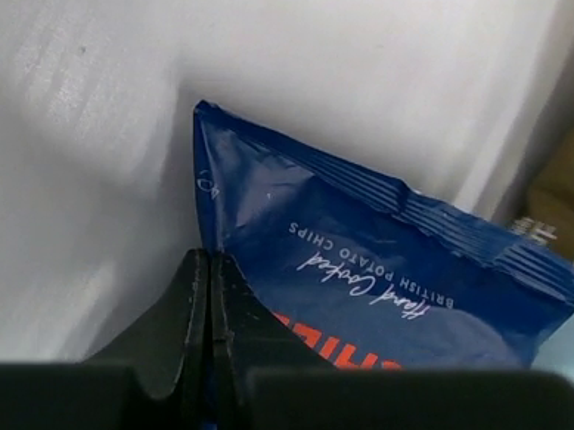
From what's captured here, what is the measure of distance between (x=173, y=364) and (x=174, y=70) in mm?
85

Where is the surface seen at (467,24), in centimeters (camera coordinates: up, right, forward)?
(6.3, 5.9, 19.5)

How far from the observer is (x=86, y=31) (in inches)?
4.89

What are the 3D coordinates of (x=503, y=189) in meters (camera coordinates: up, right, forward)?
(0.010, 0.085, 0.238)

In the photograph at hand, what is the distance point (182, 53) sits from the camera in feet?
0.458

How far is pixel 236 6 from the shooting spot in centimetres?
14.4

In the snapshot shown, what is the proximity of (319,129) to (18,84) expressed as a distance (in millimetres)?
87

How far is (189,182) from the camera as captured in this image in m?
0.152

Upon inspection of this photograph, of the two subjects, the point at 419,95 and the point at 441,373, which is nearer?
the point at 441,373

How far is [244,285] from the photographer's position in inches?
4.62

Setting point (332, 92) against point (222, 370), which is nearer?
point (222, 370)

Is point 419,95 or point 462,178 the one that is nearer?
point 419,95

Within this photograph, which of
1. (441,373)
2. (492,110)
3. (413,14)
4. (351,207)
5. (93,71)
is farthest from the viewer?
(492,110)

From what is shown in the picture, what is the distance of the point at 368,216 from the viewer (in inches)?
6.19

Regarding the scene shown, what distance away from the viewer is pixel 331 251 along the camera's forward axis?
15.5 cm

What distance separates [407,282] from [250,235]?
0.156 ft

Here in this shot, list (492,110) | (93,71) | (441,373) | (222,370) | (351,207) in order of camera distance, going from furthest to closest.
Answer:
(492,110)
(351,207)
(93,71)
(222,370)
(441,373)

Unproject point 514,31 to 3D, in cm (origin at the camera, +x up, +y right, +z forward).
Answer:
(6.5, 8.0, 21.1)

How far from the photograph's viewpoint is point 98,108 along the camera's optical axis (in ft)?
0.431

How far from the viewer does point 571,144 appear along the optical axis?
0.221m

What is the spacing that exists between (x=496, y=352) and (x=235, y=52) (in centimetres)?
11.4

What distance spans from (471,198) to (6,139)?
0.557 feet

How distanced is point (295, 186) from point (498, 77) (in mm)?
107
